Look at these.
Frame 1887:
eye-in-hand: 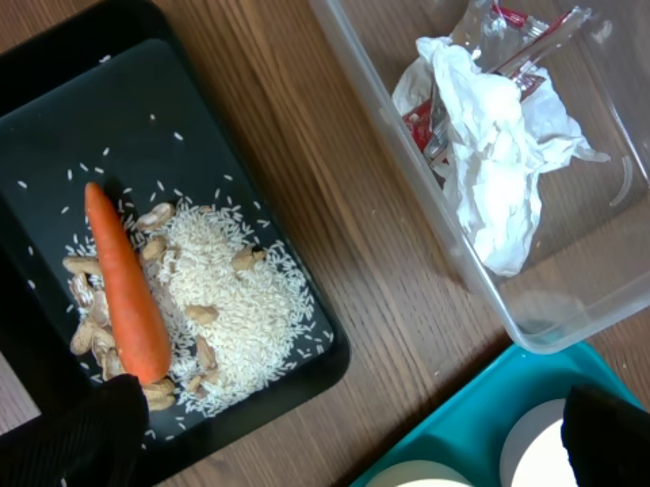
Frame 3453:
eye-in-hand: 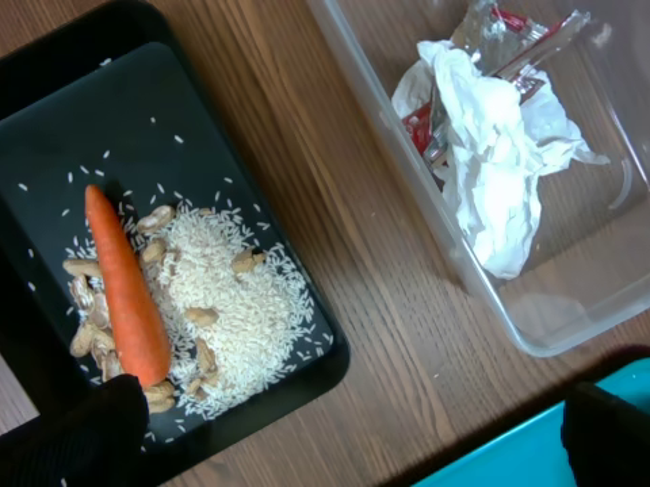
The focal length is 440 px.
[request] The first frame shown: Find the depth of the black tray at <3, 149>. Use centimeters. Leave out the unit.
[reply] 30.6
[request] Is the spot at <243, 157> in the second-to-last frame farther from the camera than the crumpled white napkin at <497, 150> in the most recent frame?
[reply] Yes
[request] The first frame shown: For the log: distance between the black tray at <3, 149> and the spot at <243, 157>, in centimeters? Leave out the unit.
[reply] 15.8
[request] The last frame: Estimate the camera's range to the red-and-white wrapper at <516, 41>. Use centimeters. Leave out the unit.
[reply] 28.7
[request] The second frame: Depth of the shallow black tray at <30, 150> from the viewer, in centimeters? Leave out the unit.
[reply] 30.8
